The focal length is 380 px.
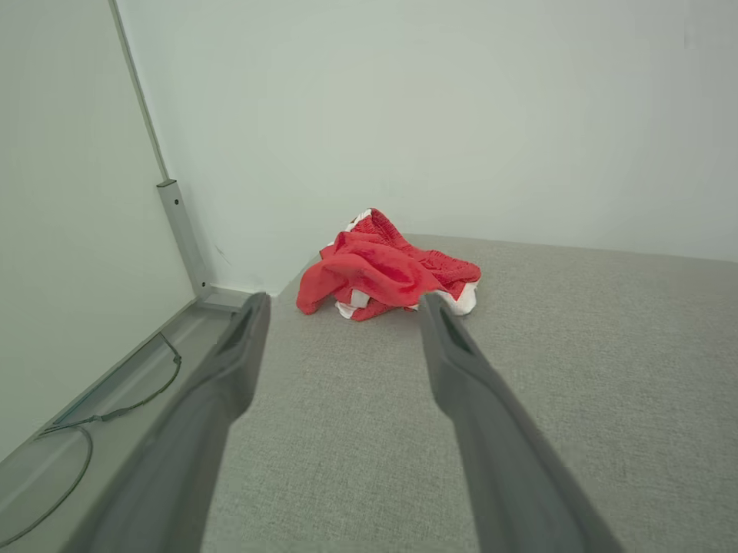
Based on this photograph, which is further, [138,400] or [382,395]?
[138,400]

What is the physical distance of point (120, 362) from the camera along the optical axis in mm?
737

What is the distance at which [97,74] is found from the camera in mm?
598

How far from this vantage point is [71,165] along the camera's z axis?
0.585 meters

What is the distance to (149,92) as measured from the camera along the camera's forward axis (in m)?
0.726

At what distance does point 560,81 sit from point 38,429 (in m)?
1.003

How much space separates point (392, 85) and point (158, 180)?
51.6 cm

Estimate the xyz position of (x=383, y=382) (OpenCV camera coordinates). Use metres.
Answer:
(0.011, 0.086, 0.309)

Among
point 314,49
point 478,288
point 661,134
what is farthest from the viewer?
point 314,49

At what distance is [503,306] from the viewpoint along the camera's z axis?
374mm

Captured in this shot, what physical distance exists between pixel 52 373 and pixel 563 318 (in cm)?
78.2

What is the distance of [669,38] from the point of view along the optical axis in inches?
18.97

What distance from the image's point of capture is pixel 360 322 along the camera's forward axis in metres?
0.375

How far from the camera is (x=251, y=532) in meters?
0.228

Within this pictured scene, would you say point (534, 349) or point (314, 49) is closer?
point (534, 349)

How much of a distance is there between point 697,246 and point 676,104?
0.218m

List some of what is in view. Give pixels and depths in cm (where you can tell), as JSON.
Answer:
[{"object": "cable", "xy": [71, 429]}, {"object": "garment", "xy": [387, 269], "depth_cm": 34.1}, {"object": "metal post", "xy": [177, 230], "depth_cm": 81.0}]

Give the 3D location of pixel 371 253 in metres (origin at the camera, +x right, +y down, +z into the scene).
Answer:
(0.002, -0.022, 0.352)
